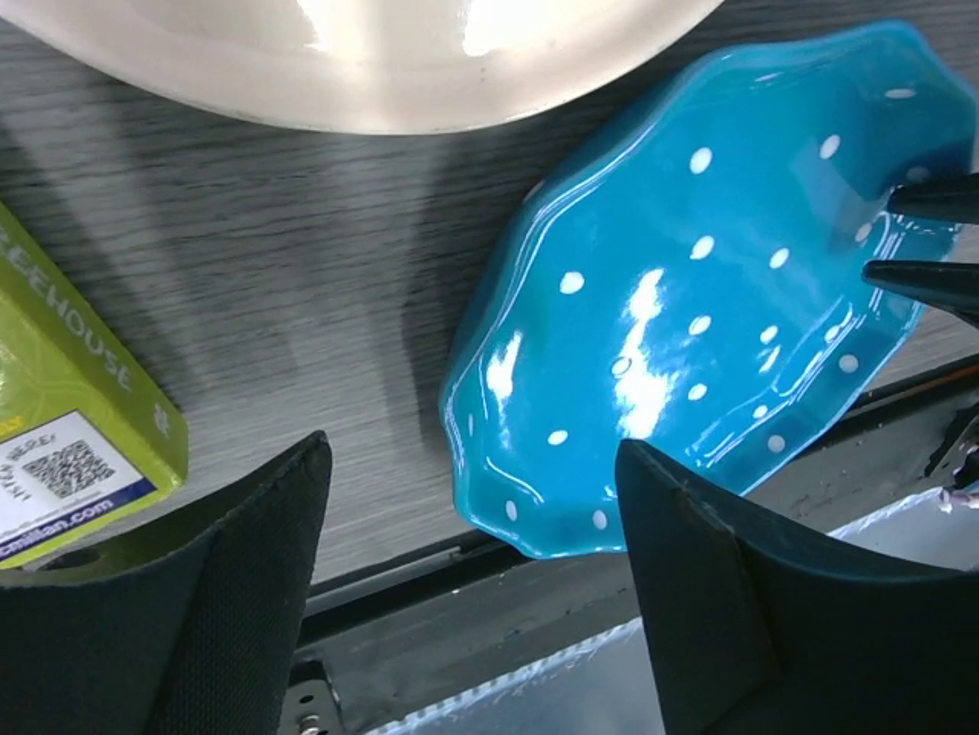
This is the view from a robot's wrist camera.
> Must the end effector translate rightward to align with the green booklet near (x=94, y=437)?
No
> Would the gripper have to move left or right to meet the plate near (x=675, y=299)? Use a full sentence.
Measured against the claw, the plate near (x=675, y=299) lies right.
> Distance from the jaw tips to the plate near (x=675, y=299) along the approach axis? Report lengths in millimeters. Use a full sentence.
Moving straight along its axis, the tool tip reaches the level of the plate near (x=675, y=299) after 58 mm.
